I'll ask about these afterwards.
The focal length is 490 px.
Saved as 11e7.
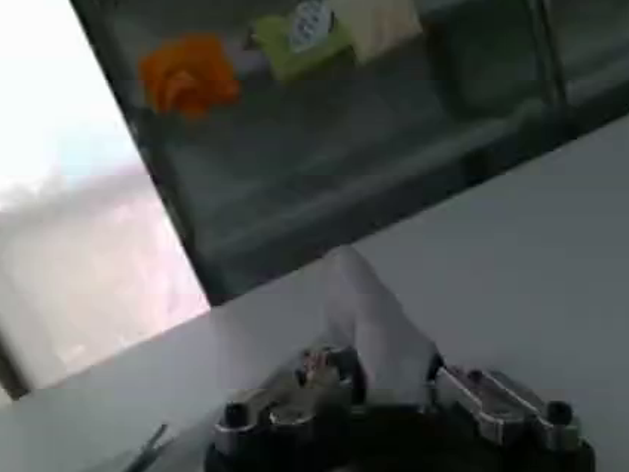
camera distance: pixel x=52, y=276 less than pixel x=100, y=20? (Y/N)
N
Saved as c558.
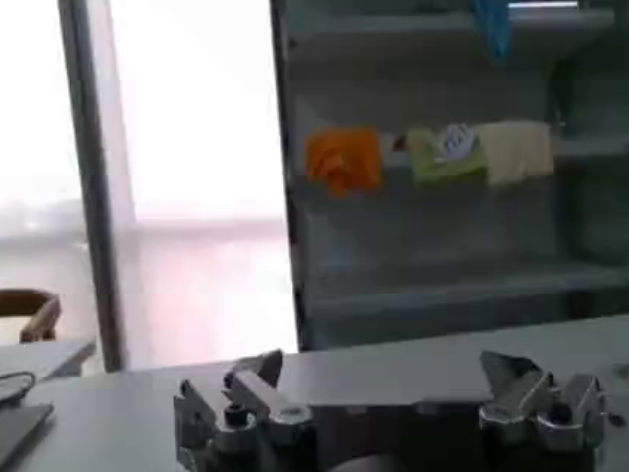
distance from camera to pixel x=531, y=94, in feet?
About 5.3 feet
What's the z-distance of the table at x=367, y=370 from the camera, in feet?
About 2.0 feet
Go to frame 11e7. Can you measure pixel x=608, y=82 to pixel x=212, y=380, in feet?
About 4.7 feet
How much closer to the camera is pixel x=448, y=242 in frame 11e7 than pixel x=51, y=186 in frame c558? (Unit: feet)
4.2 feet
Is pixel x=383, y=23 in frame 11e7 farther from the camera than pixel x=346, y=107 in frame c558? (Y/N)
N
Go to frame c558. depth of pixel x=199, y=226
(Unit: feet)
About 5.9 feet
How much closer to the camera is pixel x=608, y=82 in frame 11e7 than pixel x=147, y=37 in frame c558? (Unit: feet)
1.2 feet
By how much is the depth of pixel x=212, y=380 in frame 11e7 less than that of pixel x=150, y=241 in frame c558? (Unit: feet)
4.5 feet
